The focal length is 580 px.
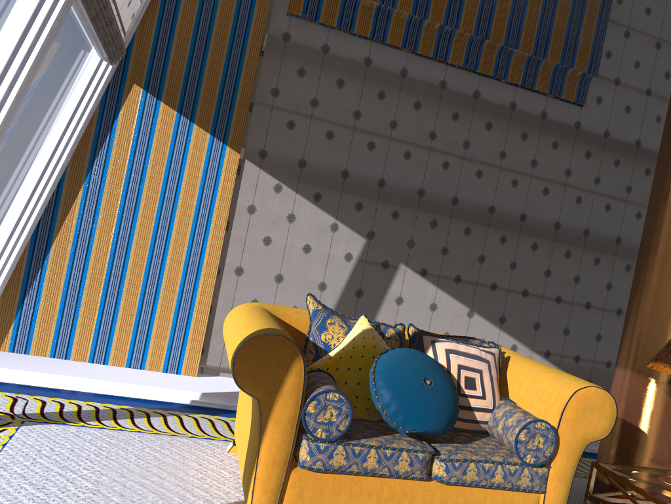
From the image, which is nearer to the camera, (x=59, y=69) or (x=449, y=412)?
(x=449, y=412)

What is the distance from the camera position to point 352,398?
9.20ft

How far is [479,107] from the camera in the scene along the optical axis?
4855mm

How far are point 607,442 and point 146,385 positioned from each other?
2.95 metres

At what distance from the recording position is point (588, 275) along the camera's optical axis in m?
5.23

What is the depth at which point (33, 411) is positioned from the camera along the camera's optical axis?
3.22 meters

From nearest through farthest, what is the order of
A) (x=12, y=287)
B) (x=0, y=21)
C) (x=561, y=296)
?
(x=12, y=287), (x=561, y=296), (x=0, y=21)

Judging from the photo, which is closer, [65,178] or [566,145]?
[65,178]

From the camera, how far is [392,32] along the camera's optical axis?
14.9ft

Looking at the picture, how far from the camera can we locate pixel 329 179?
179 inches

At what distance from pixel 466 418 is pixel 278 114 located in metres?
2.67

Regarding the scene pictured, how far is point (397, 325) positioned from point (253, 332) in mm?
1013

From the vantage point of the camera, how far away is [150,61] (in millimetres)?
4117

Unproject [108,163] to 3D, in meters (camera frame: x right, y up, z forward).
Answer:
(-1.68, 0.67, 4.08)

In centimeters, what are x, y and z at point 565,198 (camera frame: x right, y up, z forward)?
(192, 53, 513)

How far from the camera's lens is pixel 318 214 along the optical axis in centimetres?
454

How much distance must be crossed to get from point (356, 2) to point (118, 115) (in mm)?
1963

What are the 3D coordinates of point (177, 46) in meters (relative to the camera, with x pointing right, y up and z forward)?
(-1.22, 1.51, 4.16)

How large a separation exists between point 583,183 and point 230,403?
3.54 metres

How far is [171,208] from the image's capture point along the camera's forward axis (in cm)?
421

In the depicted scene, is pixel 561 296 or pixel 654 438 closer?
pixel 654 438

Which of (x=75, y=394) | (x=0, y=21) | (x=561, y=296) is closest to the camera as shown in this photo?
(x=75, y=394)

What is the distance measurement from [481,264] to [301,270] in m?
1.56
